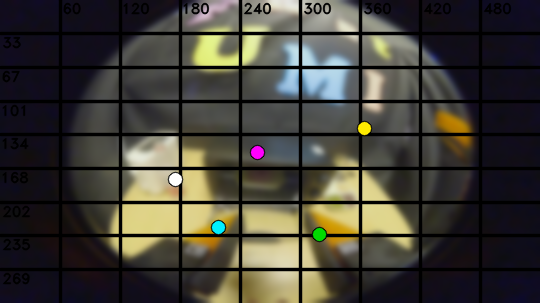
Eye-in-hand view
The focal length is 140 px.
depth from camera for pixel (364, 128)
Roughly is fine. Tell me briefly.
About 645mm from the camera.
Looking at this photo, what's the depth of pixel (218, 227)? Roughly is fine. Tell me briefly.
104mm or so.
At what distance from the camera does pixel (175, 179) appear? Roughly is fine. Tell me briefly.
Somewhere near 312mm.
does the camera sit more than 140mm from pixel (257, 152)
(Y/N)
Y
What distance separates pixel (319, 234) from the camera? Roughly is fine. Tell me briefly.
88mm.
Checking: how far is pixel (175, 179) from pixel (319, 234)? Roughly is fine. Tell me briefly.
It's about 384mm.
